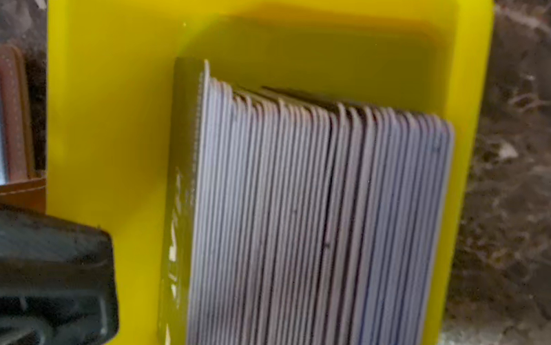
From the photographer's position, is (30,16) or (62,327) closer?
(62,327)

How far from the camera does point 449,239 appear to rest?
8.1cm

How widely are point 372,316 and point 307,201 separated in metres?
0.02

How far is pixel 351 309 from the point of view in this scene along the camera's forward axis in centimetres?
8.7

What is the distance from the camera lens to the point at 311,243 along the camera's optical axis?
0.09 metres

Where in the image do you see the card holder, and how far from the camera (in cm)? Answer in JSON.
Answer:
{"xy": [14, 98], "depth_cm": 16.4}

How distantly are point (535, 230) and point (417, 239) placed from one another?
5.1 cm

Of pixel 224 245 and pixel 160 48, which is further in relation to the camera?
pixel 160 48

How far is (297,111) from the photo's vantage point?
0.09 meters

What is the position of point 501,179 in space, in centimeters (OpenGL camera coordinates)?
(5.6, -0.2, -11.4)

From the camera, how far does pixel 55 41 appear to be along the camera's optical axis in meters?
0.11

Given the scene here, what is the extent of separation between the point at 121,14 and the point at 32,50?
7.1 centimetres

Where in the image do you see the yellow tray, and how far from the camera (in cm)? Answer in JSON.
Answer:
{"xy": [114, 47], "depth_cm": 11.8}

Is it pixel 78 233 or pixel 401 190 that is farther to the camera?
pixel 78 233

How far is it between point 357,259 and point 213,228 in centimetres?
3.1

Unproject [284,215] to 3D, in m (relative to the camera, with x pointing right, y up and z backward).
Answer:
(0.002, -0.008, -0.090)

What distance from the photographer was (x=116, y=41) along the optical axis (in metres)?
0.12

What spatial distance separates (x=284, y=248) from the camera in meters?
0.09

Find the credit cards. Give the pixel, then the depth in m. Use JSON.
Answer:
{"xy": [308, 284], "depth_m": 0.089}

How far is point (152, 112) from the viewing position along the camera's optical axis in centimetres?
13.4
